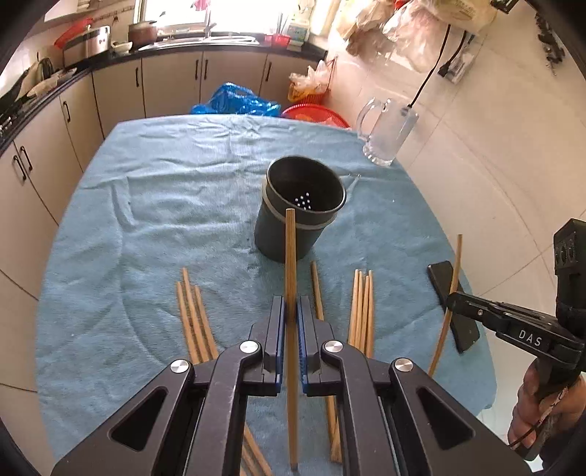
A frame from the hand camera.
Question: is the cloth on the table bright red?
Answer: no, the cloth is blue.

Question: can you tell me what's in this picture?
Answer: a robot gripper holds a wooden stick over a table with a blue cloth, a black cup and more sticks, while another robot arm reaches in from the right in a kitchen.

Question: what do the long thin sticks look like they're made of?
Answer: light-coloured wood

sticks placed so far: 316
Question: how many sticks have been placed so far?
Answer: 316 sticks have been placed so far.

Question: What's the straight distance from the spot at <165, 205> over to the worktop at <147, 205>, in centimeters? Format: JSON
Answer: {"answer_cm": 2.9}

